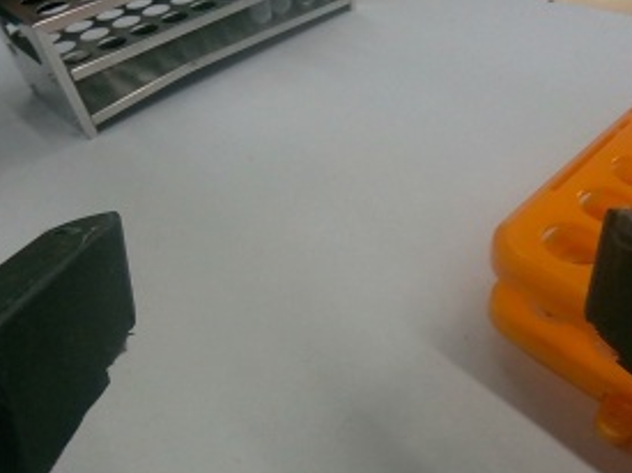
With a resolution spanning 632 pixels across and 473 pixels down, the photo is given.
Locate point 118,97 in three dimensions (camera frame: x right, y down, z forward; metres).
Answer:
(-0.126, -0.089, 0.320)

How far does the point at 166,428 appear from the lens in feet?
0.57

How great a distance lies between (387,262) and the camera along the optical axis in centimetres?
21.5

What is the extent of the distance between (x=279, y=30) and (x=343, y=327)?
0.27 meters

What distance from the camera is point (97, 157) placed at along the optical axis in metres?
0.30

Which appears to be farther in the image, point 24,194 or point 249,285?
point 24,194

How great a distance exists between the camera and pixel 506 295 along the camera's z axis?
0.17 meters

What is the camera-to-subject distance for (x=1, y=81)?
15.50 inches

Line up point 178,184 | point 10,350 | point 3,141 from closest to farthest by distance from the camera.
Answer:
point 10,350 < point 178,184 < point 3,141

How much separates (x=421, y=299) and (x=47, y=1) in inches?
10.88

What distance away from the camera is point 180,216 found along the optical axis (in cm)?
25.2

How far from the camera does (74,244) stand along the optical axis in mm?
78

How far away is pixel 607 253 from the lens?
0.08 metres

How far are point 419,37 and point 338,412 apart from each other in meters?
0.29

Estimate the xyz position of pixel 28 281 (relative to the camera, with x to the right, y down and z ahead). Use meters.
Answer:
(-0.039, 0.006, 0.068)

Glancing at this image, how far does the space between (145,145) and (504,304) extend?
22.9 centimetres

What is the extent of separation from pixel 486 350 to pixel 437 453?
0.04 meters

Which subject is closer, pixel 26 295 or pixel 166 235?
pixel 26 295

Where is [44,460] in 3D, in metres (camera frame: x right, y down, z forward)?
(-0.037, 0.030, 0.067)

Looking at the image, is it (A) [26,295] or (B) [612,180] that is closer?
(A) [26,295]

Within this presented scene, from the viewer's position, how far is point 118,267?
8.6 cm

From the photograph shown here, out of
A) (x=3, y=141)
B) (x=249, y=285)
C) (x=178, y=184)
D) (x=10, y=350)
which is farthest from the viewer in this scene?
(x=3, y=141)

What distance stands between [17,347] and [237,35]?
33.7 centimetres
